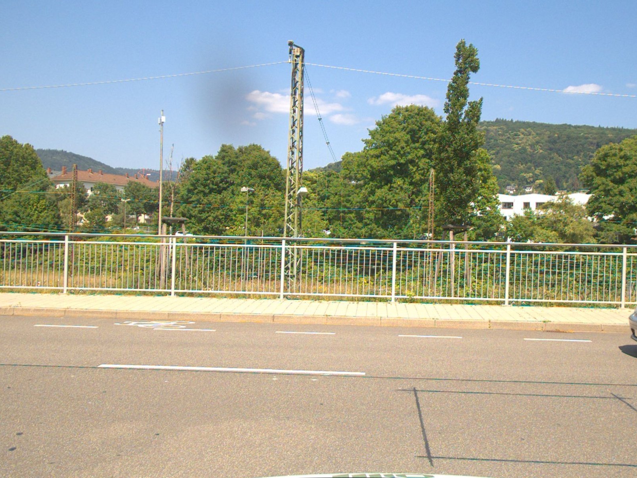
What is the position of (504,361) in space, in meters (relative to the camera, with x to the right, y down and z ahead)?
(2.30, 1.45, 7.88)

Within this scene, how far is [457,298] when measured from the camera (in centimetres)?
1450

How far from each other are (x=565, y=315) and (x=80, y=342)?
8.61 meters

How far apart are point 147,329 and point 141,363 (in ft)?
10.3

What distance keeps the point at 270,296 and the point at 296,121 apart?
1558 centimetres

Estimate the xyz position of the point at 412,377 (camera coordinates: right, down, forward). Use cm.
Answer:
(102, 142, 689)

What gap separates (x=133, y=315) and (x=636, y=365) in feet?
28.7

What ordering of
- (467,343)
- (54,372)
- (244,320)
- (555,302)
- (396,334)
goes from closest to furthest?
(54,372) < (467,343) < (396,334) < (244,320) < (555,302)

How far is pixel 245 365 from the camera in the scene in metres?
7.51

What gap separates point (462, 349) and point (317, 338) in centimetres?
221

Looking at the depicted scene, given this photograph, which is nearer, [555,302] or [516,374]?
[516,374]

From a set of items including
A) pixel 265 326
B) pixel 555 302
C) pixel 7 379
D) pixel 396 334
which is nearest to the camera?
pixel 7 379

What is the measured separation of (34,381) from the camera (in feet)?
21.9

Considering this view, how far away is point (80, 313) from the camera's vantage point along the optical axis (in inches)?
490

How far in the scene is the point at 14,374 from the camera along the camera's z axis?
272 inches

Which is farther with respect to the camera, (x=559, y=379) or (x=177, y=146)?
(x=177, y=146)

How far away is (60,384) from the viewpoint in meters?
6.60

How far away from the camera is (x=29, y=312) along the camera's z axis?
41.2 ft

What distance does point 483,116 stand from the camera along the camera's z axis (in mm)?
15562

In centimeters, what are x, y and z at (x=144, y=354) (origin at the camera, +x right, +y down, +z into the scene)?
(-219, 138, 821)

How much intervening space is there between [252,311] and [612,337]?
6.37 metres

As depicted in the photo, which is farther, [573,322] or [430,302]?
[430,302]

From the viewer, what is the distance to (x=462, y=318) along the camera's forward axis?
1183 centimetres
